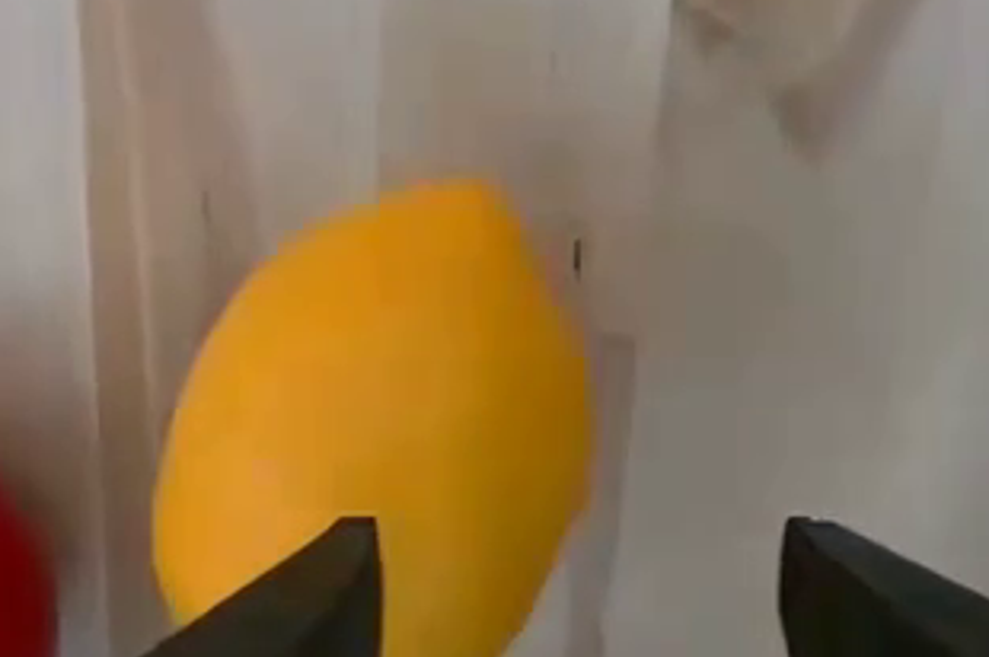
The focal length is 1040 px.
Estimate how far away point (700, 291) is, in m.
0.168
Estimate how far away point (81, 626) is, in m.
0.187
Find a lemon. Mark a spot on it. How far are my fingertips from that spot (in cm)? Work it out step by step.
Where the fingertips would meet: at (587, 560), depth ≈ 11.0 cm
Lemon: at (378, 435), depth ≈ 12.2 cm
Ahead = object depth - fingertip depth = 12.2 - 11.0 = 1.2 cm
Right of the fingertips ≈ -2.3 cm
Down from the fingertips ≈ -1.2 cm
Distance = sqrt(ahead^2 + right^2 + down^2) = sqrt(1.2^2 + (-2.3)^2 + (-1.2)^2) = 2.9 cm
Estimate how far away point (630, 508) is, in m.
0.179
